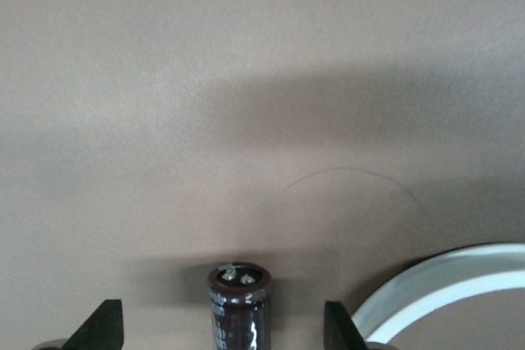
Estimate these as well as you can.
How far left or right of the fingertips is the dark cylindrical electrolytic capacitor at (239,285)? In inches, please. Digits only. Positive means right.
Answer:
+0.3
